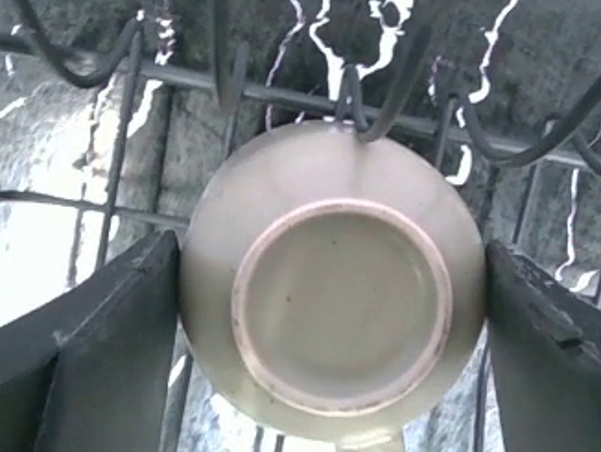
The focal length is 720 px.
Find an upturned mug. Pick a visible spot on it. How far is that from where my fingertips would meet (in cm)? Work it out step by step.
Where the fingertips would meet: pixel (338, 255), depth ≈ 14.9 cm
Upturned mug: pixel (341, 307), depth ≈ 12.3 cm
Forward = object depth - fingertip depth = 12.3 - 14.9 = -2.6 cm
Right of the fingertips ≈ 0.1 cm
Down from the fingertips ≈ 0.6 cm
Total distance = √(forward² + right² + down²) = √((-2.6)² + 0.1² + 0.6²) = 2.7 cm
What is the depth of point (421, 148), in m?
0.206
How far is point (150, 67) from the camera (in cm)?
19.8
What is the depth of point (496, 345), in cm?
13.5
